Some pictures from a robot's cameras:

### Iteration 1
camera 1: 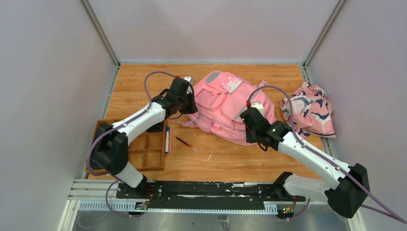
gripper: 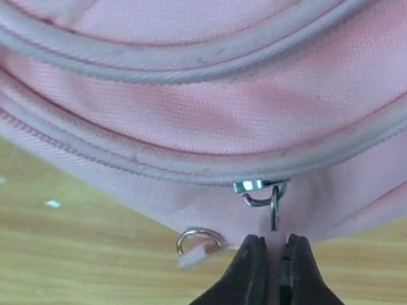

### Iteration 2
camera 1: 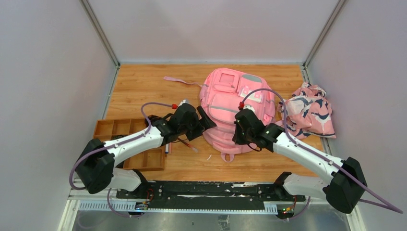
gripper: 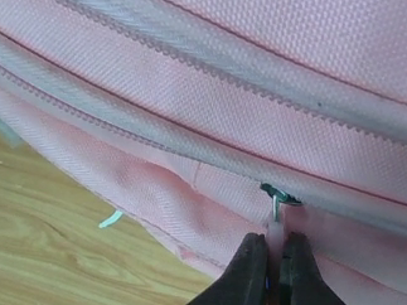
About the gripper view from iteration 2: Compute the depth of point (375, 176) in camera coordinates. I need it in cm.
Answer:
approximately 12 cm
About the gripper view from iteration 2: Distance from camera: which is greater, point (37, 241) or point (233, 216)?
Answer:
point (37, 241)
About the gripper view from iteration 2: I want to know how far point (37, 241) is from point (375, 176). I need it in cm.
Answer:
approximately 24 cm
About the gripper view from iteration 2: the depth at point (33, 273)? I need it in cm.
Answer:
approximately 32 cm
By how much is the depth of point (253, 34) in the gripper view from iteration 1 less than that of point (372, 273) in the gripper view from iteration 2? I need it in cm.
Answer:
4 cm
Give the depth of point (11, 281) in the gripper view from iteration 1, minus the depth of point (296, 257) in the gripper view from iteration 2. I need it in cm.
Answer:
17 cm
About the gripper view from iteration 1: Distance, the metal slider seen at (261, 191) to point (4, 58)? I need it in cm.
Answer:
approximately 6 cm
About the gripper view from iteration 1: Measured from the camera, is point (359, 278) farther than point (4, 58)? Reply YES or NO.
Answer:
YES
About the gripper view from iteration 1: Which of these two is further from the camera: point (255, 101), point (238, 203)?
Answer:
point (238, 203)
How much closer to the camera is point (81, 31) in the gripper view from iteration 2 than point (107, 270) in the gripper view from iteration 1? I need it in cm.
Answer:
15 cm
